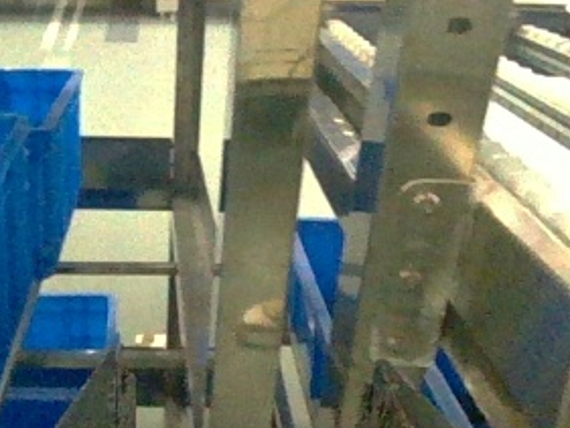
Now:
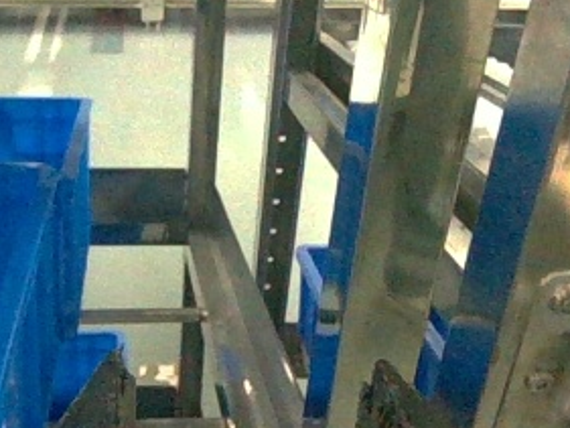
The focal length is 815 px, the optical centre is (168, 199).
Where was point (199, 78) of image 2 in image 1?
[186, 57]
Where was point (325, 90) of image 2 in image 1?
hidden
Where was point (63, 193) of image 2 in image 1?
[41, 143]
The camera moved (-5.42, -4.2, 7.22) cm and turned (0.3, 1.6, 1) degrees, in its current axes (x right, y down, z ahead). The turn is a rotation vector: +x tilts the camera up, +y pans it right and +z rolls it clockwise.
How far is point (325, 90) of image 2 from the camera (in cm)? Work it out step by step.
Match in image 1: hidden, so can't triangulate
Depth ~ 88.6 cm
